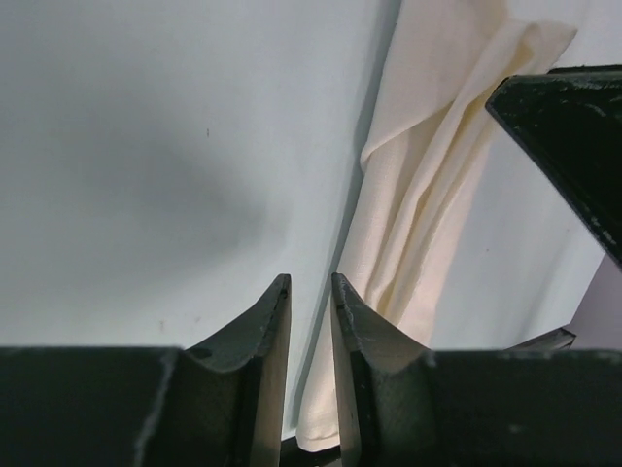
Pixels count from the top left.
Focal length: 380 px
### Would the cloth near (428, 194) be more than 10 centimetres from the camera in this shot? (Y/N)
Y

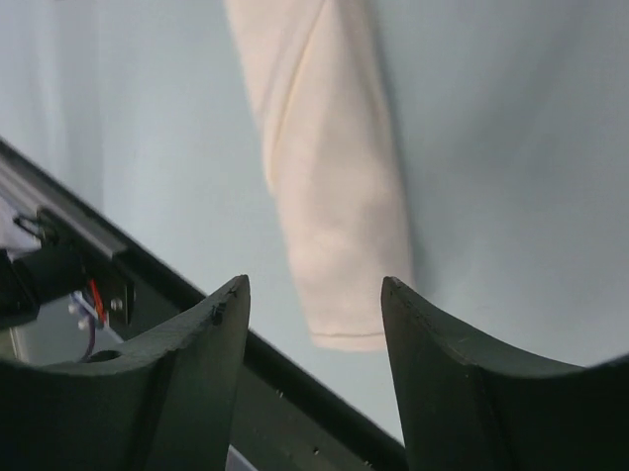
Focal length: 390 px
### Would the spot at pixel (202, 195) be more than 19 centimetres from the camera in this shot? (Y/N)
Y

